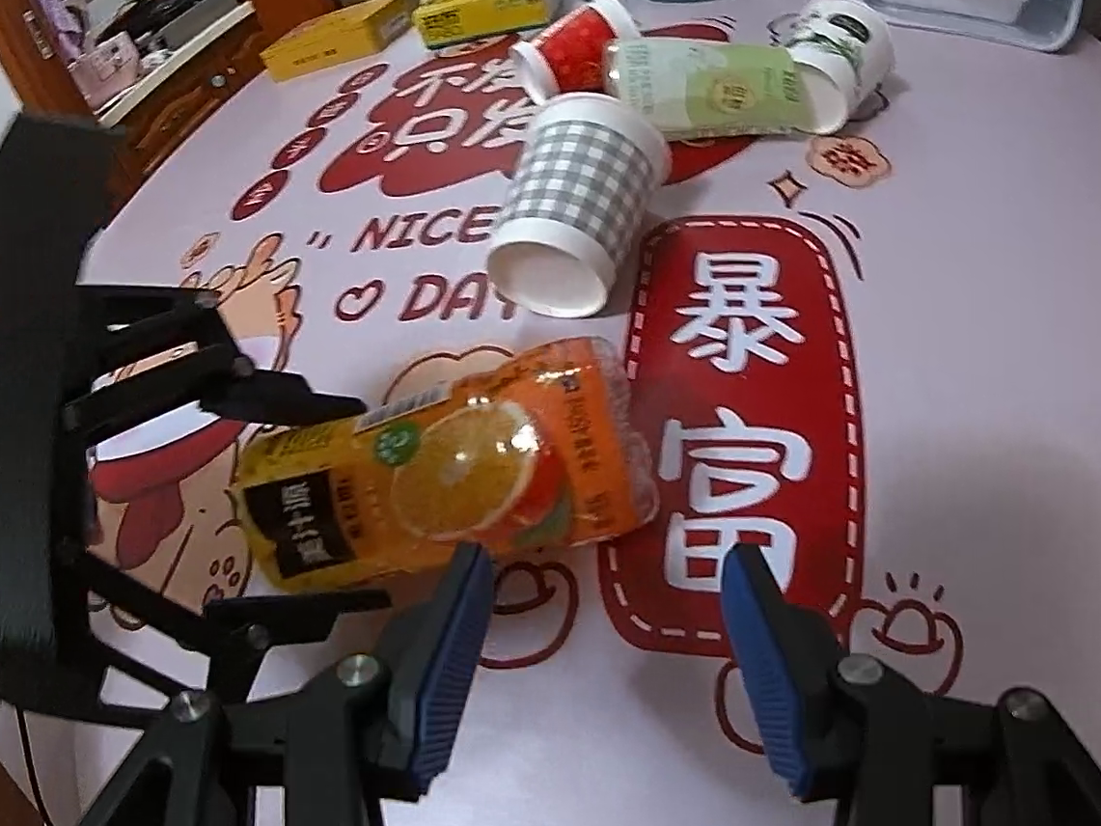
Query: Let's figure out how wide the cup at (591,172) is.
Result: 2.3 inches
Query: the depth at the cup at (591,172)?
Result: 9.0 inches
